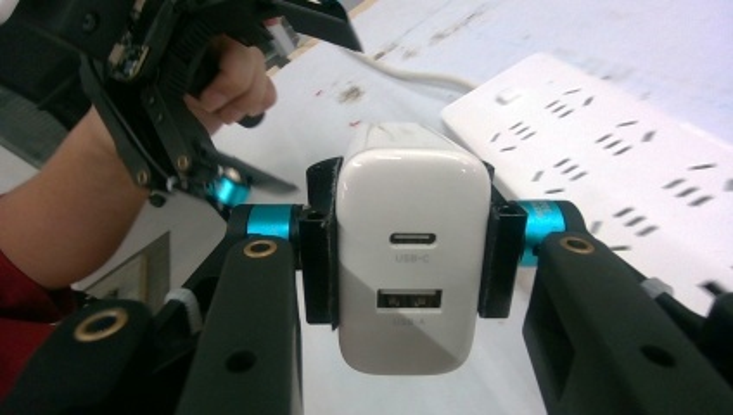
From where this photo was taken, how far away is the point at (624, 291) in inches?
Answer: 2.5 in
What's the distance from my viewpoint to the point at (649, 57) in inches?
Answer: 10.1 in
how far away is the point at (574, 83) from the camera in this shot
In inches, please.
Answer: 9.1 in
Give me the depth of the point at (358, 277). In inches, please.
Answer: 3.6 in
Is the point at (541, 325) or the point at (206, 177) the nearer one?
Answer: The point at (541, 325)
